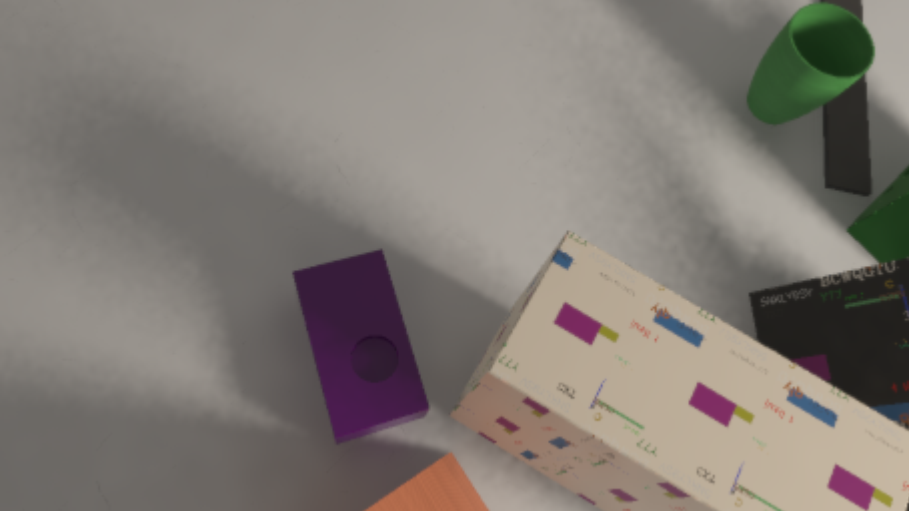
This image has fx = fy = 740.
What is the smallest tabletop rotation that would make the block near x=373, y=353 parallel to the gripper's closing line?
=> About 72°.
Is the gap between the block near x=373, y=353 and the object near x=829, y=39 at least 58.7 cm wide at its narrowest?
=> No.
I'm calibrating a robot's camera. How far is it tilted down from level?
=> About 69°.
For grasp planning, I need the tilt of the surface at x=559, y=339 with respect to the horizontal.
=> About 0°.
